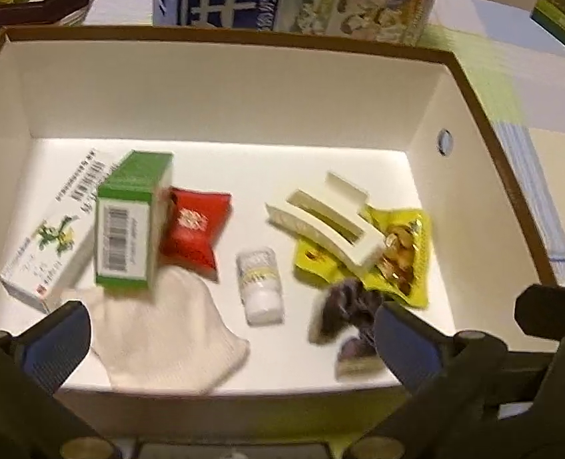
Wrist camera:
- the depth at the white carton at pixel (59, 232) in centimeters? No need to be exact. Just the number.
= 31
- Between the pale cloth at pixel (166, 345) and the spot at (410, 242), what's the distance in centimeters? No need to be exact. Just the number.
= 20
- Estimate the camera's range to the yellow snack packet at pixel (406, 258). [centimeters] No need to be exact. Just the number.
= 36
- Please determine how far apart the spot at (160, 218) and the red sachet at pixel (194, 228) are. [centimeters] No need to be exact. Just the number.
= 6
- For the pale cloth at pixel (166, 345) and the spot at (120, 209), which is farther from the camera?
= pale cloth at pixel (166, 345)
- Please compute the straight-line distance between the white hair clip at pixel (329, 225) and the white carton at pixel (59, 232). [centimeters] No need to be exact. Just the number.
= 19
- I want to know how far the red sachet at pixel (194, 228) is from the camera. [centimeters] No need to be exact. Just the number.
= 34
